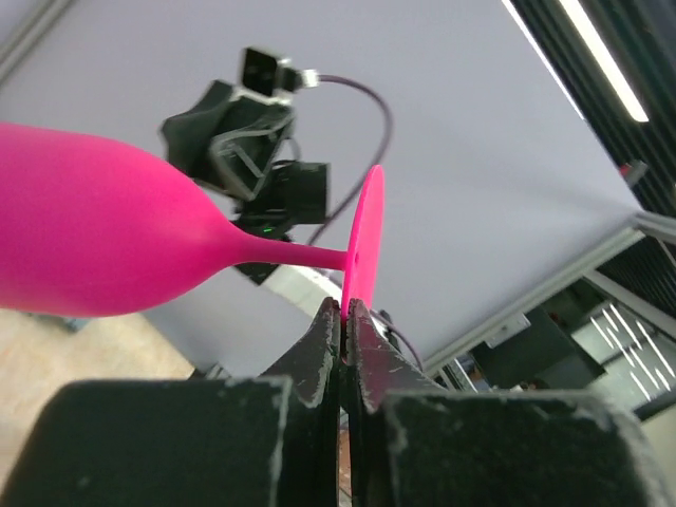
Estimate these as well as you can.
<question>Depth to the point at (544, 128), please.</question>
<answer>Somewhere near 77.3 centimeters.</answer>
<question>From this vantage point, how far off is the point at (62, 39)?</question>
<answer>It's about 78.0 centimeters away.</answer>
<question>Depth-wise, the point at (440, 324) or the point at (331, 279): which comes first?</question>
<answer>The point at (331, 279) is in front.</answer>
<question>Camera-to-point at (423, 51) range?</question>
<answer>Looks like 74.0 centimeters.</answer>
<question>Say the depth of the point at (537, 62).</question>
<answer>Somewhere near 73.6 centimeters.</answer>
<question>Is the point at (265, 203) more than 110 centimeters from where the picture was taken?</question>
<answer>no</answer>
